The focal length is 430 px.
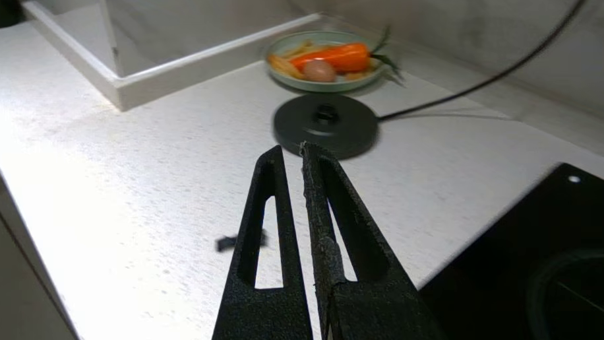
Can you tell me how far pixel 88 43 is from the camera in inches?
24.26

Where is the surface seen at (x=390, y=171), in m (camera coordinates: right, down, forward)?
(0.100, 0.002, 0.502)

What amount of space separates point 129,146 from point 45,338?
1.501ft

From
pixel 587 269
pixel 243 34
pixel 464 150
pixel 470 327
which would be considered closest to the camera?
pixel 470 327

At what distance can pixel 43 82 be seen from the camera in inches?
25.71

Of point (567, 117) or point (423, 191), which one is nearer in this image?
point (423, 191)

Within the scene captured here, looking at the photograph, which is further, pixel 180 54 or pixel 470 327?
pixel 180 54

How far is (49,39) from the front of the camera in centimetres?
75.2

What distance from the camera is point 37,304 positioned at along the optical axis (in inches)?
26.95

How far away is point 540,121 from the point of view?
57.5 cm

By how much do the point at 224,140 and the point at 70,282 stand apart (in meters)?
0.25

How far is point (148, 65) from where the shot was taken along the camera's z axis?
0.60 m

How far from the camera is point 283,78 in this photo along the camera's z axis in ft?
2.10

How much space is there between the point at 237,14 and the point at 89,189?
360 millimetres

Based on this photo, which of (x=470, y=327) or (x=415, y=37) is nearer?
(x=470, y=327)

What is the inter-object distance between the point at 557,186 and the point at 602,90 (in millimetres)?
150

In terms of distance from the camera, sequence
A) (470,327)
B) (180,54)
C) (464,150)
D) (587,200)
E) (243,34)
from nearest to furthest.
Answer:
(470,327) → (587,200) → (464,150) → (180,54) → (243,34)

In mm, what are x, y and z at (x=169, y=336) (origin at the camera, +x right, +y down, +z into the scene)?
(-108, 136, 339)

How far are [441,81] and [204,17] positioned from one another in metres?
0.36

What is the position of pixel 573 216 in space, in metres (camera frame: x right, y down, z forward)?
(0.273, 0.047, 0.453)

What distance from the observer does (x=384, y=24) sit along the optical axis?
69.2 cm

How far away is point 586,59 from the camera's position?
533 mm

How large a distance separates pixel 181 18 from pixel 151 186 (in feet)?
0.88
